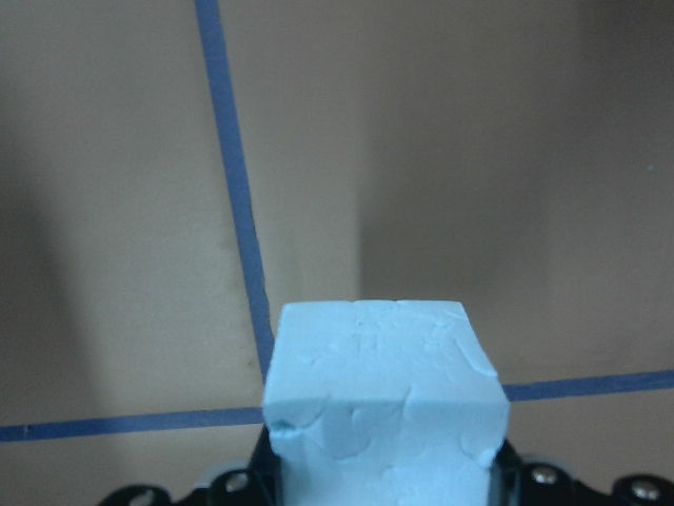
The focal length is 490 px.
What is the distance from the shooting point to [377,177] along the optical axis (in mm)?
221

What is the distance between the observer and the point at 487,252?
22.7cm

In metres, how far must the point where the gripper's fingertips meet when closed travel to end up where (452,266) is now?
0.096

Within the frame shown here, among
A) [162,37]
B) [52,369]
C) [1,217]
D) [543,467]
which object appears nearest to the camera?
[543,467]

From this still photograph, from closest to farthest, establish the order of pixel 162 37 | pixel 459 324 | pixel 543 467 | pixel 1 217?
1. pixel 543 467
2. pixel 459 324
3. pixel 162 37
4. pixel 1 217

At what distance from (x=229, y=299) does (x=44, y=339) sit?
0.330 ft

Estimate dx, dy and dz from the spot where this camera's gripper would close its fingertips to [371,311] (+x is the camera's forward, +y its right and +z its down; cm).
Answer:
(0.2, -0.1, -3.8)

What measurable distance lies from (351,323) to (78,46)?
17.2 cm

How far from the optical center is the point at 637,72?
0.204 metres

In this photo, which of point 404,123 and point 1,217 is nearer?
point 404,123

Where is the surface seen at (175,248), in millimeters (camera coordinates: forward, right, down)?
(235, -78, -2)

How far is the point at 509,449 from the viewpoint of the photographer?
0.396 feet

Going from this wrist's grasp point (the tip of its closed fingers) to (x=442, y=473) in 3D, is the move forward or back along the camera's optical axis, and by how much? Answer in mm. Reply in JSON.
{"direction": "back", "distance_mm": 43}

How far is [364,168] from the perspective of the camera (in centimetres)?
22.0

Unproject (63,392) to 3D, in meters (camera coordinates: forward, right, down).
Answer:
(0.259, -0.146, 0.074)

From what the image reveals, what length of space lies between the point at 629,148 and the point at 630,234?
1.53 inches

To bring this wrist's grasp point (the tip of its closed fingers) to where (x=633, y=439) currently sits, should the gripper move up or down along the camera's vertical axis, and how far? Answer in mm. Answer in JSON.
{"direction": "down", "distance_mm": 37}

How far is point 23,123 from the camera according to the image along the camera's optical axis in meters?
0.223

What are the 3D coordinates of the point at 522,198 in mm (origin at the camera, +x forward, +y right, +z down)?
(220, 82, -24)

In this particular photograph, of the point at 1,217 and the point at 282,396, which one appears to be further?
the point at 1,217

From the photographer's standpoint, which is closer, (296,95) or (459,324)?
(459,324)

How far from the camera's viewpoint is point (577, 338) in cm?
23.5

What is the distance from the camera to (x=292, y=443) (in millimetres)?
120

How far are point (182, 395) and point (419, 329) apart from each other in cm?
15.7

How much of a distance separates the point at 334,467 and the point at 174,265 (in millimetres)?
147

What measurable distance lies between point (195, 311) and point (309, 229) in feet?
0.233

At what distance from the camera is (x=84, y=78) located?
21.6cm
